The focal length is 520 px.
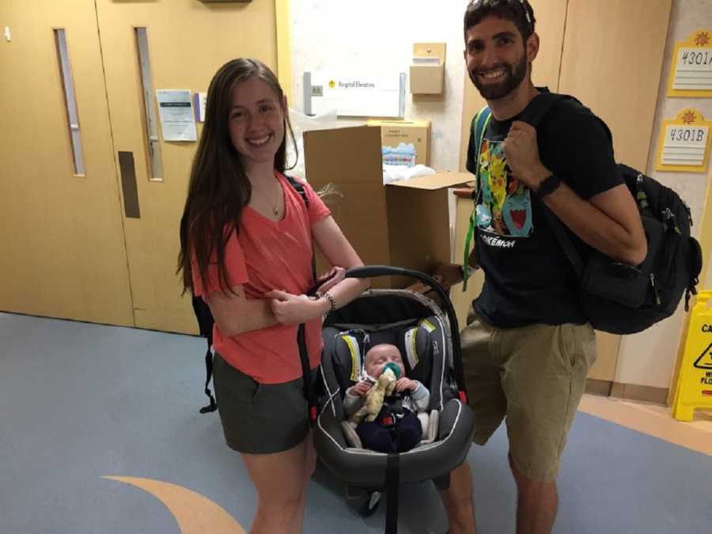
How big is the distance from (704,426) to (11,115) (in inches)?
173

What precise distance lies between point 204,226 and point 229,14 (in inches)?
90.1

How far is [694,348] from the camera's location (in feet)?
8.22

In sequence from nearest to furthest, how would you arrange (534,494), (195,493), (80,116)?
(534,494) < (195,493) < (80,116)

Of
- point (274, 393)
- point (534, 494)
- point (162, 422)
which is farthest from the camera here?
point (162, 422)

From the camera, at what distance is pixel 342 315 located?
1803mm

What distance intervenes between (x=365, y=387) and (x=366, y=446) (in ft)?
0.74

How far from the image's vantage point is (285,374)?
1.18 m

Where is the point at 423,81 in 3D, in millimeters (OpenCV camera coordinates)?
(347, -953, 2643)

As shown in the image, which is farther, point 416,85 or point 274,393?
point 416,85

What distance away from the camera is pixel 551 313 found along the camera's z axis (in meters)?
1.29

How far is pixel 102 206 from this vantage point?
11.1 ft

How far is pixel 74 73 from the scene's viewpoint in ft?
10.3

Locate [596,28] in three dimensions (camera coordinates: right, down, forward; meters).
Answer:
(1.11, -1.10, 2.38)

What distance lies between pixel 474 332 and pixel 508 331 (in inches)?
6.0

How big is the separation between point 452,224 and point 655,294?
1657 millimetres

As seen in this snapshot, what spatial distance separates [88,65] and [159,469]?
242 cm

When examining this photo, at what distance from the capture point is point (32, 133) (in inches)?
132

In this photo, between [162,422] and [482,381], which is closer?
[482,381]

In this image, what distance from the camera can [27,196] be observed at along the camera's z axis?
349 cm

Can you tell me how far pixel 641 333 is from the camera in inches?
103

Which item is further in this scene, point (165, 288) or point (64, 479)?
point (165, 288)

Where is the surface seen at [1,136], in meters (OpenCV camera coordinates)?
(-2.34, -0.86, 3.41)
